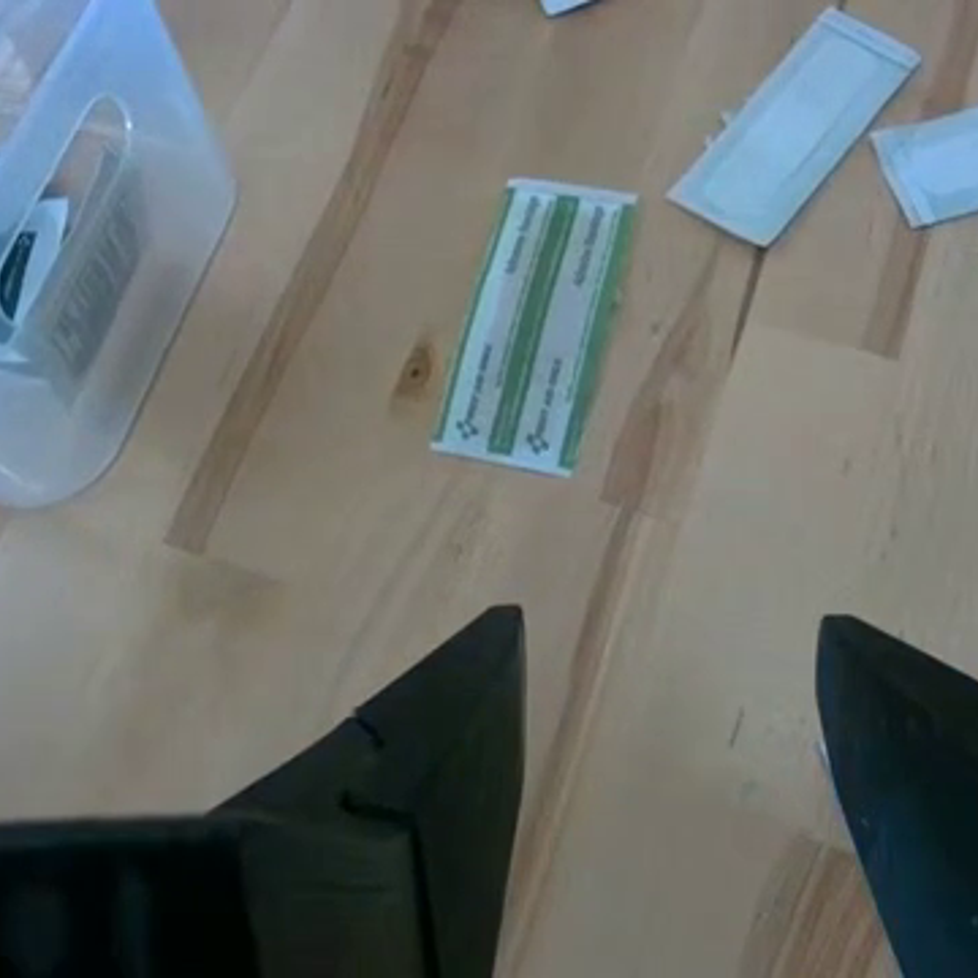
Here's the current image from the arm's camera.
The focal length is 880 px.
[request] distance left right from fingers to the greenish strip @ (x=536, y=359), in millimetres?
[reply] left by 29 millimetres
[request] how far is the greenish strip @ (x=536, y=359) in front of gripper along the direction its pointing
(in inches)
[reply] about 5.8 inches
